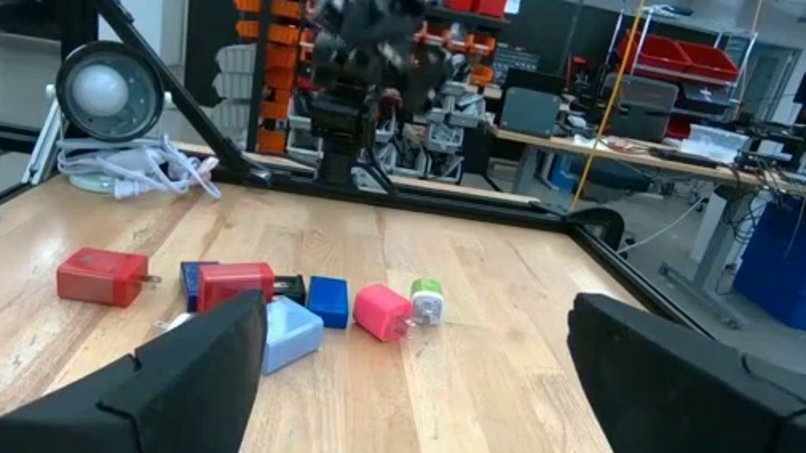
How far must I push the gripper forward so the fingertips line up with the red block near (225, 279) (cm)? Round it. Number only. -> 26
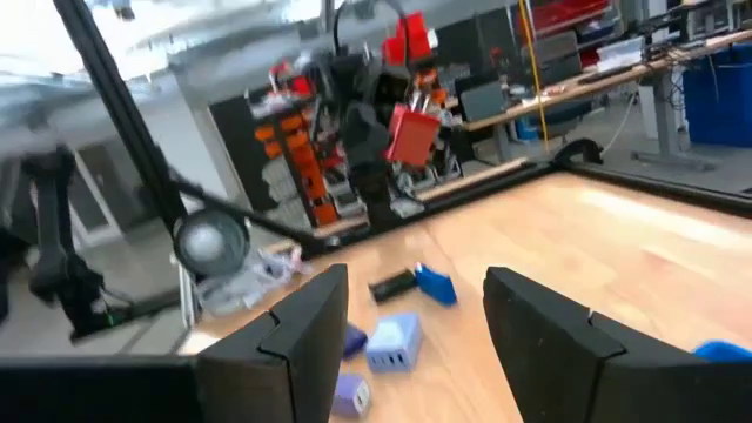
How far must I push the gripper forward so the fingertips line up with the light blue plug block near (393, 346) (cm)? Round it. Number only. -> 20
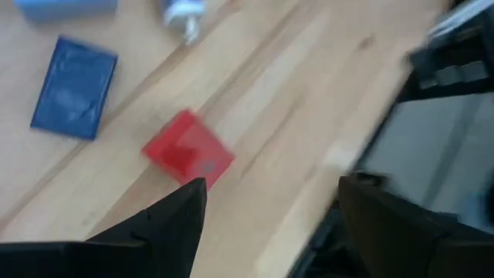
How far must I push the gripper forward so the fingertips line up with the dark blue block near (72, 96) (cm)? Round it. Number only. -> 6
